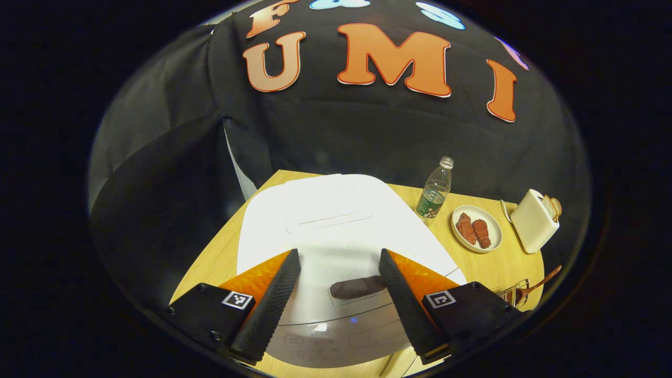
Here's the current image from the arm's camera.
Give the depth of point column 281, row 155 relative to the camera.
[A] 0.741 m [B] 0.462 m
A
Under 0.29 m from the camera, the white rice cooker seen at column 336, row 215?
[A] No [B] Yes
B
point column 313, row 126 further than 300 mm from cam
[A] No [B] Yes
B
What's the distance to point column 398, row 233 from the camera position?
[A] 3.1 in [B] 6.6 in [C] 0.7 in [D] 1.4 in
B
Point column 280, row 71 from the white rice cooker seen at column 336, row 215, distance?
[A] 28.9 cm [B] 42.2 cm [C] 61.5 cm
C
